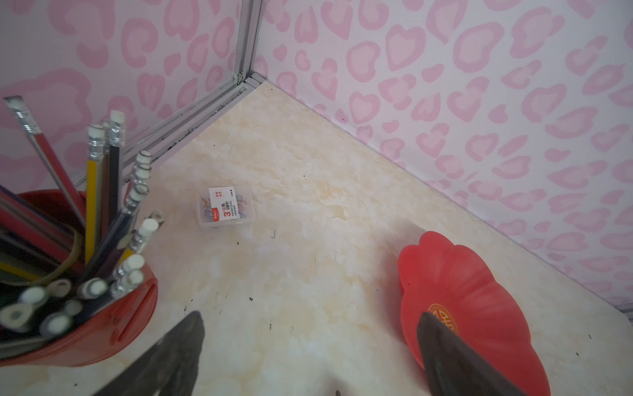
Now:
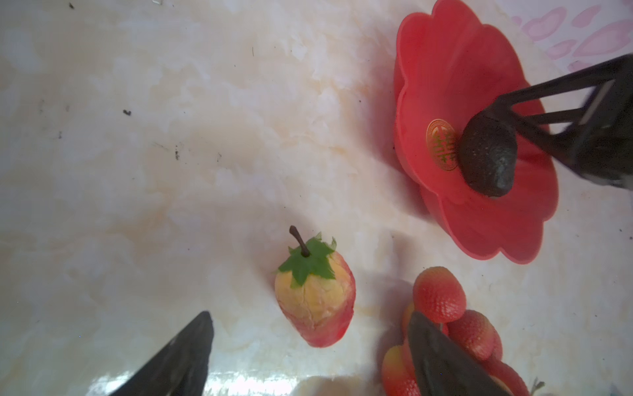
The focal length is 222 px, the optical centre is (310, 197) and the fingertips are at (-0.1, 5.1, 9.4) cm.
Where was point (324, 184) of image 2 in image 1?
[354, 354]
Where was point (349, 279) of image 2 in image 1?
out of view
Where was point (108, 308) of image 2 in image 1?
out of view
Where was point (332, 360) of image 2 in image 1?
out of view
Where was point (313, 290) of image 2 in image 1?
out of view
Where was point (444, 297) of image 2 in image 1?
out of view
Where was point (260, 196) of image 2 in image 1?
[313, 359]
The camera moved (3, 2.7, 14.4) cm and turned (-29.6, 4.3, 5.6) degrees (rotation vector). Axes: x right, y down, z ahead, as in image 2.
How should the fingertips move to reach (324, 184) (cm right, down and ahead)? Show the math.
Match in image 1: (354, 354)
Lens distortion: small, but non-square pixels can throw off triangulation
Estimated depth ≈ 19.4 cm
Right of the camera = (x − centre x) × depth ÷ focal length = (324 − 310) × 19.4 ÷ 222 = 1.2 cm
Down from the camera = (y − centre y) × depth ÷ focal length = (184 − 197) × 19.4 ÷ 222 = -1.1 cm
From the fingertips = (right, down, depth) − fingertips = (1.2, -1.1, 19.4) − (-0.1, 5.1, 9.4) = (1.3, -6.2, 10.0) cm
Between the fingers? no
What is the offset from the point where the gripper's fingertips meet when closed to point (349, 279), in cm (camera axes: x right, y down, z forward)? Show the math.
Match in image 1: out of view, so can't triangulate
Estimated depth ≈ 13.7 cm
Right of the camera ≈ 2.4 cm
Down from the camera ≈ 4.8 cm
From the fingertips = (right, down, depth) − fingertips = (2.4, 4.8, 13.7) − (-0.1, 5.1, 9.4) = (2.5, -0.3, 4.3) cm
Between the fingers? no
